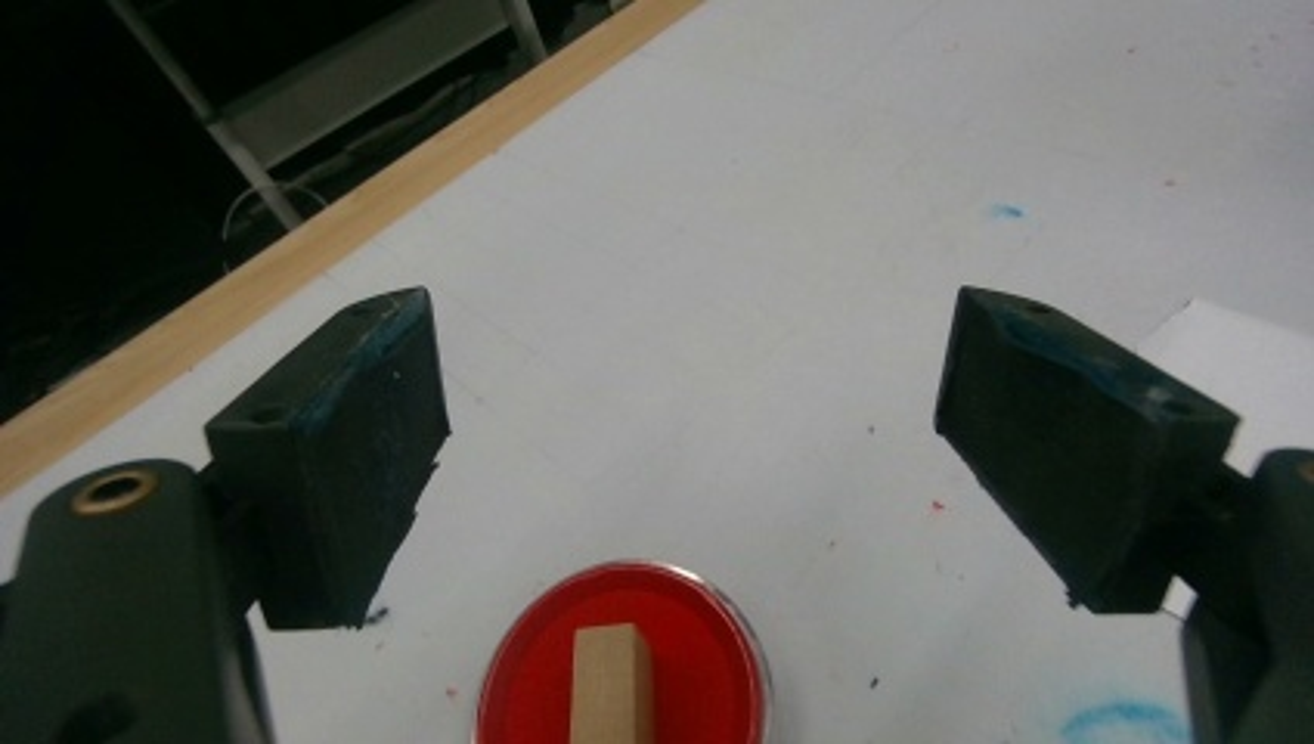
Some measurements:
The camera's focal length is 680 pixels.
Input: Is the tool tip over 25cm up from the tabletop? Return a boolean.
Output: False
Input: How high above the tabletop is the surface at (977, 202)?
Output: 0.0cm
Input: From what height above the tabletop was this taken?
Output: 19.6cm
